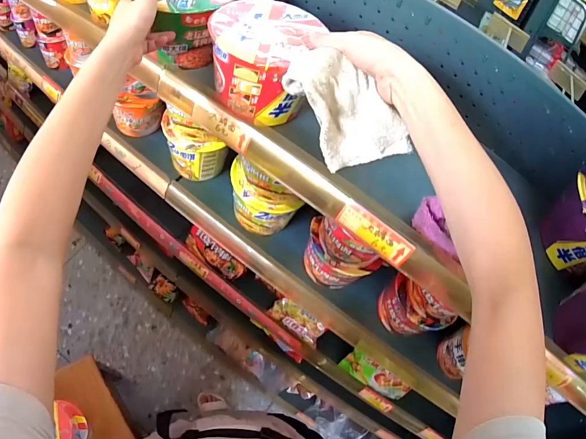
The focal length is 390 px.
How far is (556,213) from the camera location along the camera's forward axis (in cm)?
47.0

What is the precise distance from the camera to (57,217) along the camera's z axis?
0.28m

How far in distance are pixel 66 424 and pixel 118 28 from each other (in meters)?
0.81

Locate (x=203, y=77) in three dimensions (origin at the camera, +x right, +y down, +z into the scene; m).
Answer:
(-0.118, -0.191, 0.480)

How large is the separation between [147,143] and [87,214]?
949 millimetres

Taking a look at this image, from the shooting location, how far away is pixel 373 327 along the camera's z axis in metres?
0.70

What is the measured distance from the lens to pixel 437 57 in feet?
1.69

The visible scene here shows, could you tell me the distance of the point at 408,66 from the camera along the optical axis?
1.101 feet

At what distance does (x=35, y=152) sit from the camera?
0.894 feet

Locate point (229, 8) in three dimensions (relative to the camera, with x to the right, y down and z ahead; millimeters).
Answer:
(-72, -259, 415)

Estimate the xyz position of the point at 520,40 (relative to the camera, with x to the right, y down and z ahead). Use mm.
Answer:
(429, -310, 555)

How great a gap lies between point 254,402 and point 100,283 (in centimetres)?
79.0

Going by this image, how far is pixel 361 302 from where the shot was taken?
68.4cm

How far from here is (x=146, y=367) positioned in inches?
51.62

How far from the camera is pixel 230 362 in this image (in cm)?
132.2
